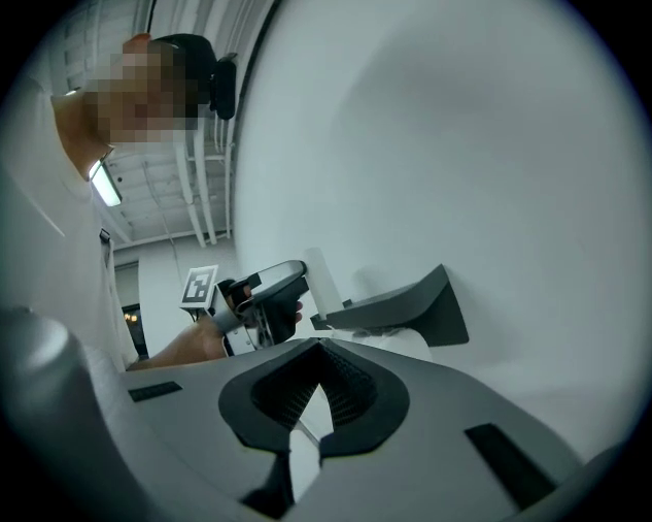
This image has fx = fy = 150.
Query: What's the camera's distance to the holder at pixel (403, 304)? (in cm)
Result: 10.1 centimetres
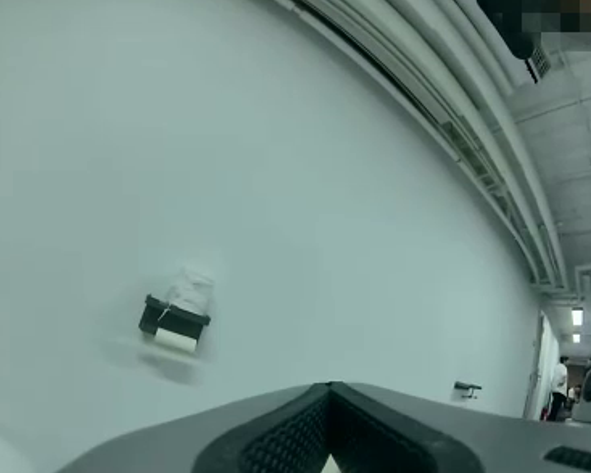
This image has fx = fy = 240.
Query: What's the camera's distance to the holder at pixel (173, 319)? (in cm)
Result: 53.1 centimetres
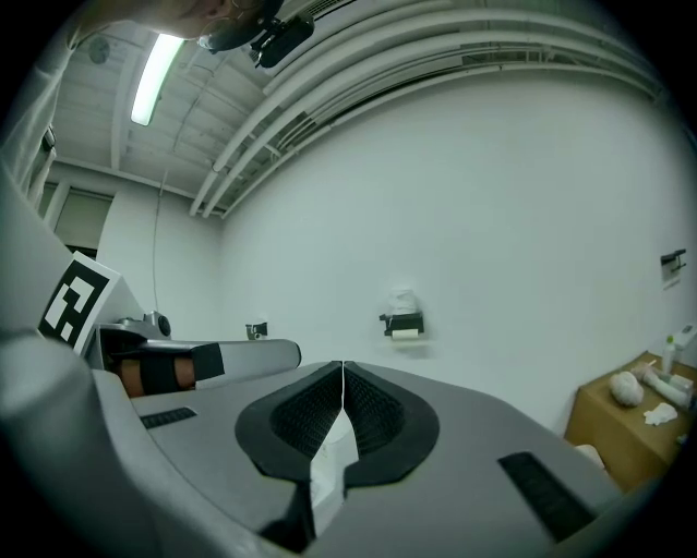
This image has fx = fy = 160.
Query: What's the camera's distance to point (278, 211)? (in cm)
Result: 122.6 centimetres
